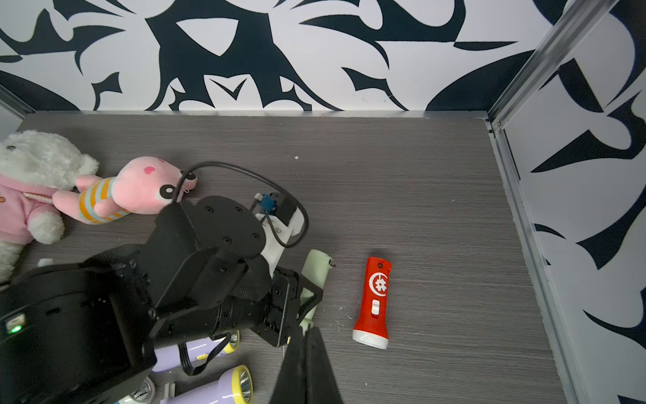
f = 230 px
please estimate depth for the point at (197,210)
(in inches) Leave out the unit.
6.0
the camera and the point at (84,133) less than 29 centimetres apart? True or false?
False
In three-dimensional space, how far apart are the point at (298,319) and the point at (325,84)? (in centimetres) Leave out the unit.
43.9
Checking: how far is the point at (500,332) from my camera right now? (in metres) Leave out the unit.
0.352
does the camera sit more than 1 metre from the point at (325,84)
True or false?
False
